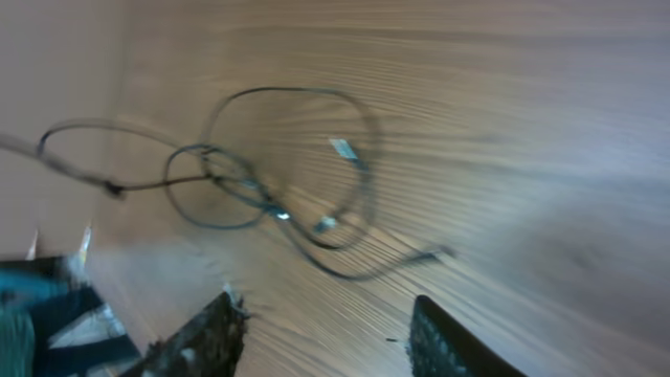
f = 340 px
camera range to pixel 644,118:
24.8 cm
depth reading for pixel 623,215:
25.1 cm
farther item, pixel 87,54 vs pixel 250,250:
pixel 87,54
